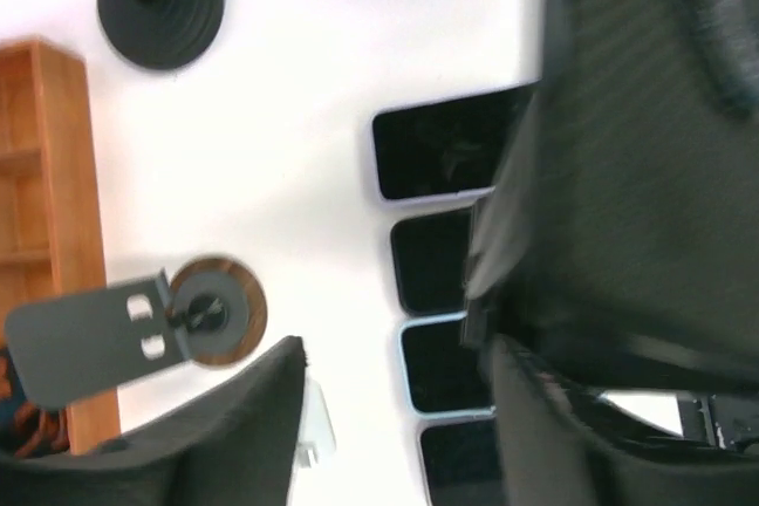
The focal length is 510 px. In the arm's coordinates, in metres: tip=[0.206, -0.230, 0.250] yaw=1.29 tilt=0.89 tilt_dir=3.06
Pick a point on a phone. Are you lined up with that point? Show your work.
Phone: at (460, 457)
Going straight down, the gripper lands at: (477, 301)
Offset right in the picture: about -0.012 m
Offset up in the picture: about -0.117 m
Picture right, in the arm's axes = (cos(yaw), sin(yaw)) = (cos(1.29), sin(1.29)) = (0.277, 0.961)
Picture up, in the arm's axes = (-sin(yaw), cos(yaw)) = (-0.961, 0.277)
Move = offset right * picture right + offset up * picture up = -0.012 * (0.277, 0.961) + (-0.117) * (-0.961, 0.277) = (0.109, -0.044) m
Target = tip + move = (0.206, -0.230) + (0.109, -0.044) = (0.315, -0.274) m
Distance to move = sqrt(0.109^2 + (-0.044)^2) = 0.118 m
Lined up (within 0.02 m)? 0.118 >= 0.02, so no
